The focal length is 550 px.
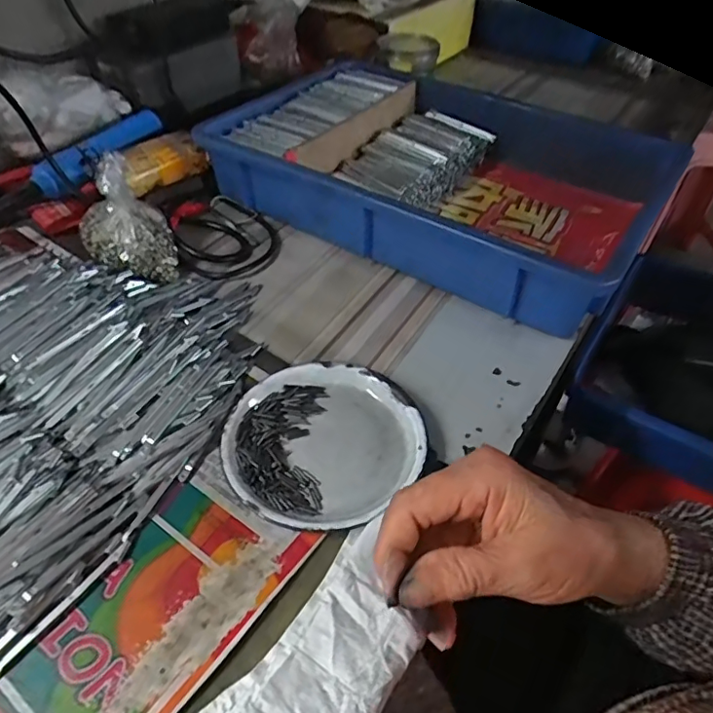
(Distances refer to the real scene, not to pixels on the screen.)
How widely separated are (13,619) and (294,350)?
256mm

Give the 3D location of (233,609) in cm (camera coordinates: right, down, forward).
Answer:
(-6.8, 13.9, 29.9)

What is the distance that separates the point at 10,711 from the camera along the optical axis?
26.7 centimetres

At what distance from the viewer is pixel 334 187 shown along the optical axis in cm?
49.4

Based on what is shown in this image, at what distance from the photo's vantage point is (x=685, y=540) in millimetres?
270

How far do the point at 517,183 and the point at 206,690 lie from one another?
0.584m

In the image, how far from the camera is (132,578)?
314 millimetres

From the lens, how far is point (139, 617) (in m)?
0.297

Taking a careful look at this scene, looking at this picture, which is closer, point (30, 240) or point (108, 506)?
point (108, 506)

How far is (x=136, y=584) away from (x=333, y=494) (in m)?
0.125

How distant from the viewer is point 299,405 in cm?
39.9

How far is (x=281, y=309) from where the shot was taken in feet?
1.590

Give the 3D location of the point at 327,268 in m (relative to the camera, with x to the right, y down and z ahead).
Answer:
(-0.028, -0.085, 0.528)

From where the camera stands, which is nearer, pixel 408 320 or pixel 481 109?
pixel 408 320

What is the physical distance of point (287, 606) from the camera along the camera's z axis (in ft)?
0.994

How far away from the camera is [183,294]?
47.6cm

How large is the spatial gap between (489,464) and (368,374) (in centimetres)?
18.1

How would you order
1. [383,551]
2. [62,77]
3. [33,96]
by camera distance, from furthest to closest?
[62,77], [33,96], [383,551]

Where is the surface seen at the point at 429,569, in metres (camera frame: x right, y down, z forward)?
(0.031, 0.090, 0.230)

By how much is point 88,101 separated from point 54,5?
0.100 m

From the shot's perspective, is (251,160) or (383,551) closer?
(383,551)

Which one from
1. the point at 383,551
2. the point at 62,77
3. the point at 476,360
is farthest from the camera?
the point at 62,77

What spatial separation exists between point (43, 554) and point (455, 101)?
2.136 ft
